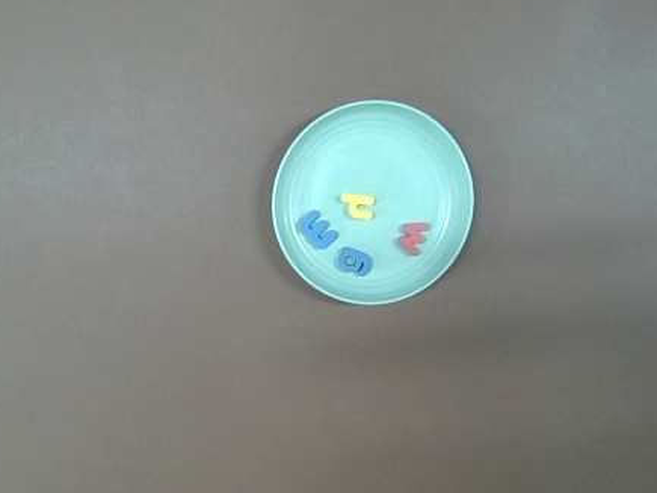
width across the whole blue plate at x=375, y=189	7.8 inches.
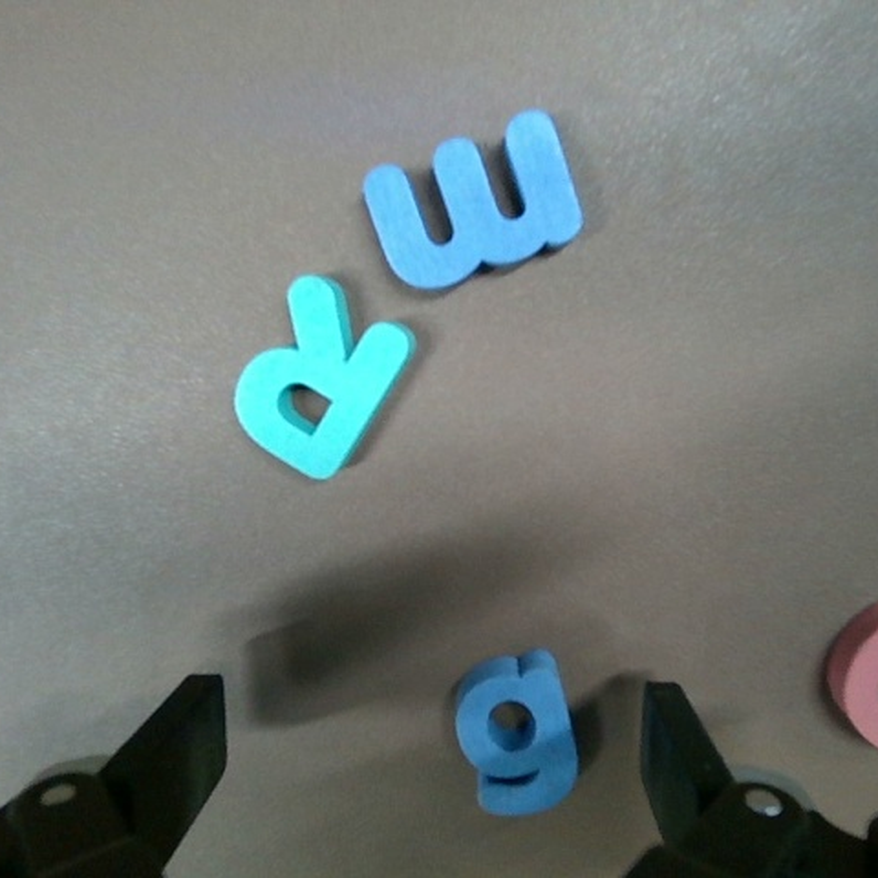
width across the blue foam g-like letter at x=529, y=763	0.9 inches.
